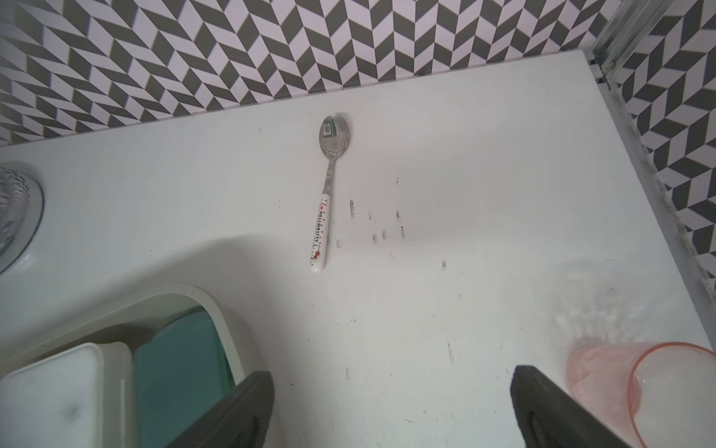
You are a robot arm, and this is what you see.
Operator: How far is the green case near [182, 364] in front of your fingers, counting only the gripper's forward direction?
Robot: 7.5 centimetres.
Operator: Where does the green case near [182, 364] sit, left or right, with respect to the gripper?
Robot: Left.
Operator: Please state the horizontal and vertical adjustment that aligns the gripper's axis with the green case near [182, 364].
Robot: 16.0 centimetres to the left, then 9.5 centimetres down.
